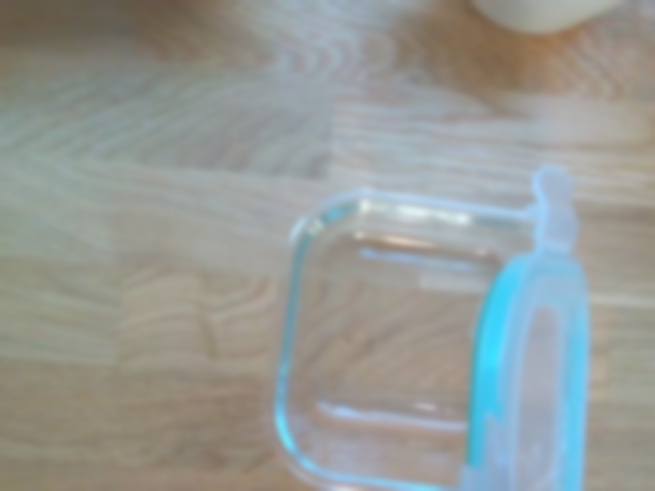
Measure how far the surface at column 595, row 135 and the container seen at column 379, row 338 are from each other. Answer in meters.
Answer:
Approximately 0.151m
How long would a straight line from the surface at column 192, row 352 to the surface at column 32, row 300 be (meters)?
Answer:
Approximately 0.084m
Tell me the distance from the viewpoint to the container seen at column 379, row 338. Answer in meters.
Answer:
Approximately 0.315m
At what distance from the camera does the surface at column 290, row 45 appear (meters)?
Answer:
Approximately 0.307m
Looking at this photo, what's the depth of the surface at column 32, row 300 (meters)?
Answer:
Approximately 0.309m
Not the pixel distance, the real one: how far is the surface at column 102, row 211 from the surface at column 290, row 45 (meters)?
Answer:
Approximately 0.125m
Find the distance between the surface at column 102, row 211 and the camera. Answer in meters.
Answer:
Approximately 0.308m
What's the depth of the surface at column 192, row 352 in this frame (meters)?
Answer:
Approximately 0.313m
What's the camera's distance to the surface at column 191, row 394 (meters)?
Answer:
Approximately 0.313m
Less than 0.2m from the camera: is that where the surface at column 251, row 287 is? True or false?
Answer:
False
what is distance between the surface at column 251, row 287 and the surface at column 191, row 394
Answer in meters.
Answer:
Approximately 0.062m
